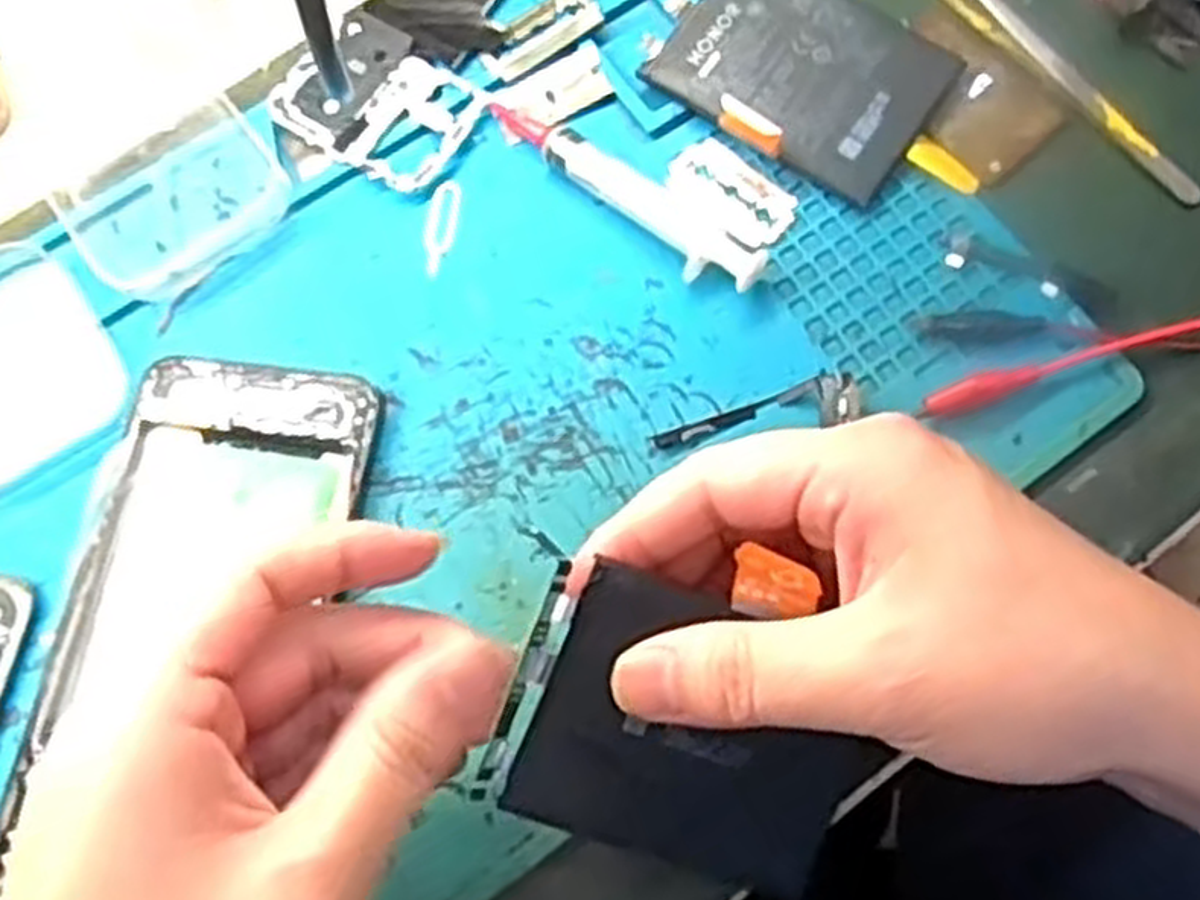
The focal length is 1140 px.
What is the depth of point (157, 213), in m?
0.359
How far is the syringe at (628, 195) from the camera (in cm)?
36.2
